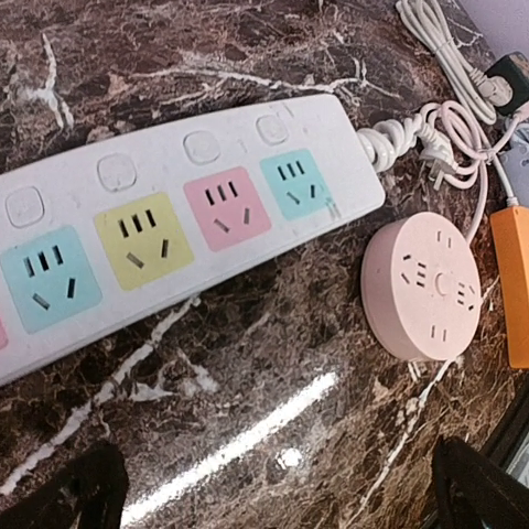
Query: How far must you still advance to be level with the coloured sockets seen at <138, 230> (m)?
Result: 0.077 meters
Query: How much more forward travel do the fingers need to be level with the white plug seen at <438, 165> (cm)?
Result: 21.9 centimeters
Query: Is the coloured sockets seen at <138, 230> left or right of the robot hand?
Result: left
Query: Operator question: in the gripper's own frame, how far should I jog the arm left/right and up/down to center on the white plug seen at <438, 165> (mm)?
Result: right by 124 millimeters, up by 48 millimeters
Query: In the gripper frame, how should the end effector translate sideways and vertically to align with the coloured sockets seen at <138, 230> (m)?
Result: left by 0.059 meters, up by 0.040 meters
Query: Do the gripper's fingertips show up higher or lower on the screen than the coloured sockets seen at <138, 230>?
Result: lower
